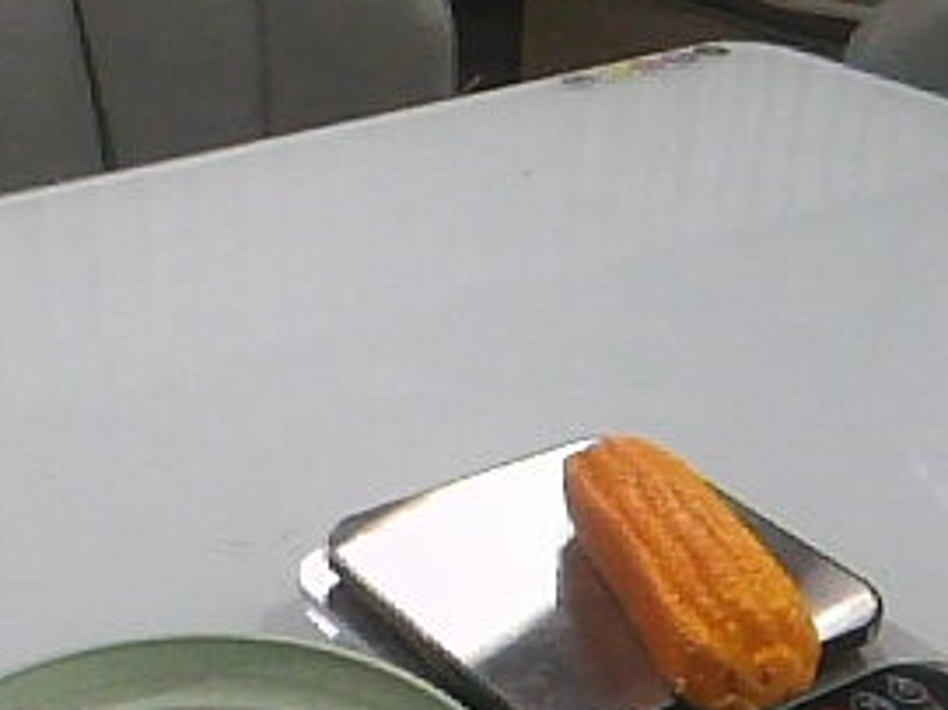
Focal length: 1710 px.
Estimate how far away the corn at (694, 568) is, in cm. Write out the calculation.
Actual size ≈ 4.3 cm
Opposite edges: (626, 611), (754, 532)
Size in pixels = √((754 − 626)² + (611 − 532)²) = 150 px
Depth = focal length × actual size ÷ size in pixels = 1710 × 4.3 ÷ 150 = 49.0 cm
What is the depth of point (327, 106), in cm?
126.8
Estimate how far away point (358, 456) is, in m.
0.69
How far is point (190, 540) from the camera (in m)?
0.64
